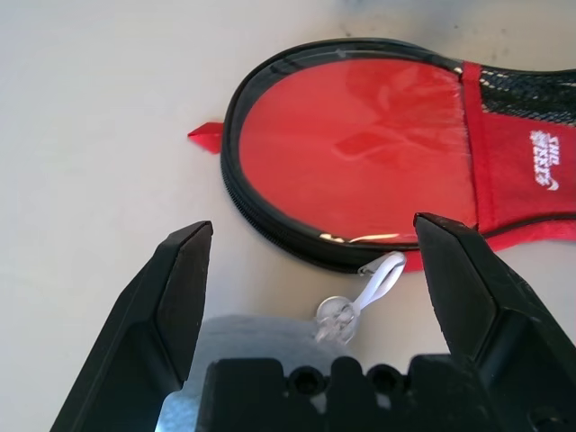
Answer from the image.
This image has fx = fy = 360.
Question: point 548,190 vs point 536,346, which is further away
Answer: It would be point 548,190.

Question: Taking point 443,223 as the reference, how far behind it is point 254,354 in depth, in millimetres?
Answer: About 78 mm.

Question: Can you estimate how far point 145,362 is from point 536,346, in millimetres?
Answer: Around 83 mm.

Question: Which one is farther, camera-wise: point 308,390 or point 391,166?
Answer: Point 391,166 is farther.

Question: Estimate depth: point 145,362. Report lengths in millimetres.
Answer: The depth is 81 mm.

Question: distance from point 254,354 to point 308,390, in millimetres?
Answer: I get 125 mm.

